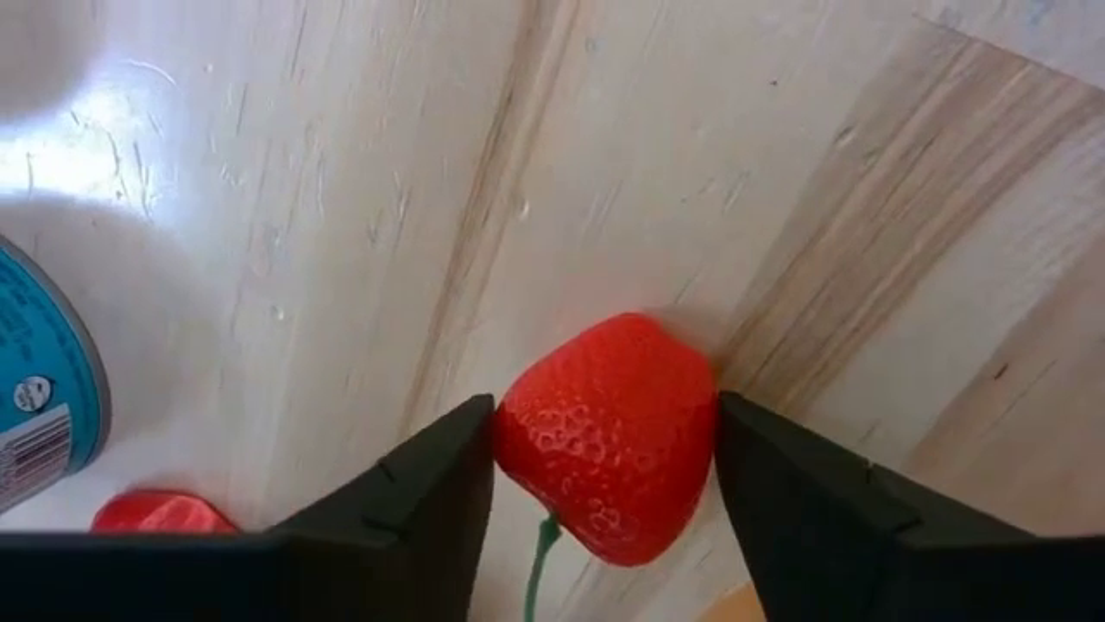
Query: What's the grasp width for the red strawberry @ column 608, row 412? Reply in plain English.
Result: The red strawberry @ column 608, row 412 has a width of 0.036 m.
